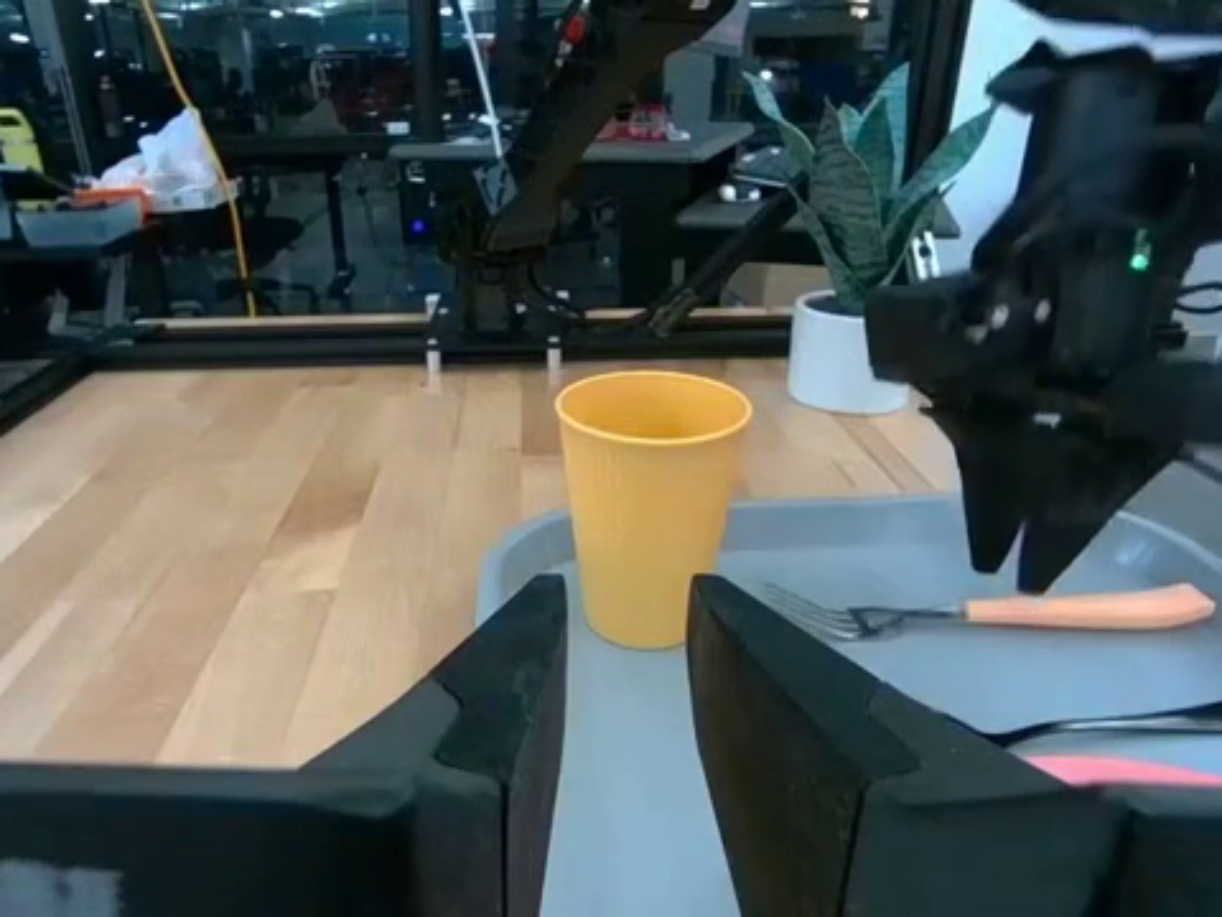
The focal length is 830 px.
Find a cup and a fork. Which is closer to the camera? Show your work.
Cup: pixel (653, 505), depth ~ 34.3 cm
Fork: pixel (989, 612), depth ~ 39.8 cm
Compare the depths: 34.3 < 39.8
Answer: cup
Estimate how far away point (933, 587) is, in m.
0.433
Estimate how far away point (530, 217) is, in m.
0.685
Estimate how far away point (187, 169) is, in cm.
222.6
